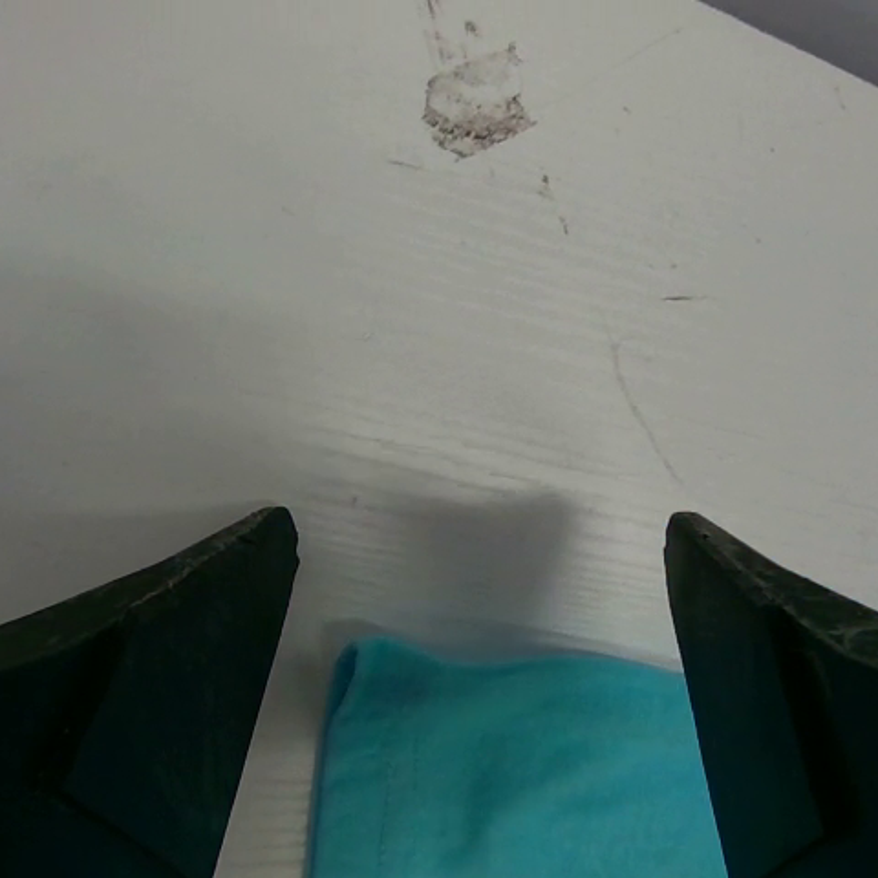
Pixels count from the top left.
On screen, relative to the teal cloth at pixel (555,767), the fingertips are higher.
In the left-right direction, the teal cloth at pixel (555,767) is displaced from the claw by 18 millimetres right.
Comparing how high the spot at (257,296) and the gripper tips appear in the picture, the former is higher.
